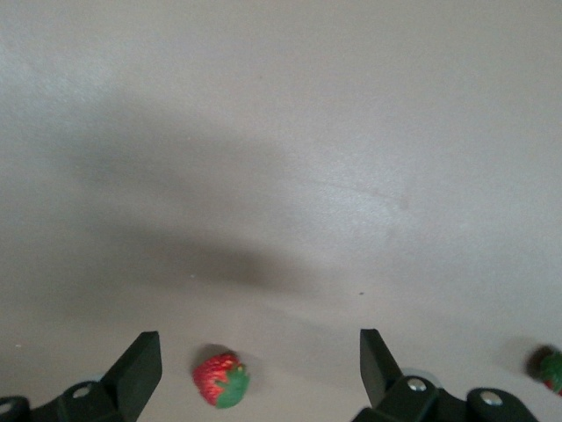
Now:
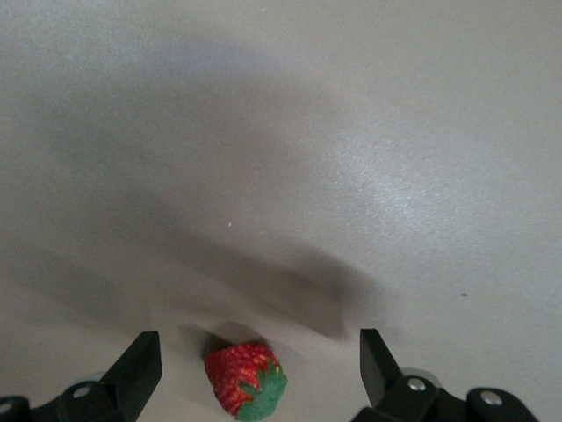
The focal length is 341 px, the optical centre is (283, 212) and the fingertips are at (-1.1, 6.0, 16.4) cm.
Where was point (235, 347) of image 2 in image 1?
[210, 359]
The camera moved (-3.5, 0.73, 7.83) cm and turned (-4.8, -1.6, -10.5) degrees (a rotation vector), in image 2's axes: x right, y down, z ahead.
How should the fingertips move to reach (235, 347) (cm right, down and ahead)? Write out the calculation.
Same point in image 1: (210, 359)
Lens distortion: small
Corrected for the turn = (210, 359) rotated by (4.8, 1.6, 10.5) degrees = (200, 311)
Shift in y = 311 - 347 = -36 px
Pixels from centre = 311 - 212 = 99 px
Depth = (focal length · move down - pixels from centre · move ahead) / shift = (341 · 0.73 - 99 · 7.83) / (-36) = (248.93 - 775.17) / (-36) = -526.24 / (-36) = 14.6 cm
Right of the camera = (x - centre x) · depth / focal length = (235 - 283) · 14.6 / 341 = -2.1 cm
Down from the camera = (y - centre y) · depth / focal length = (347 - 212) · 14.6 / 341 = 5.8 cm
From the fingertips = (right, down, depth) - fingertips = (-2.1, 5.8, 14.6) - (-1.1, 6.0, 16.4) = (-1.0, -0.2, -1.8) cm
If I closed now, would that point be between the fingertips? yes
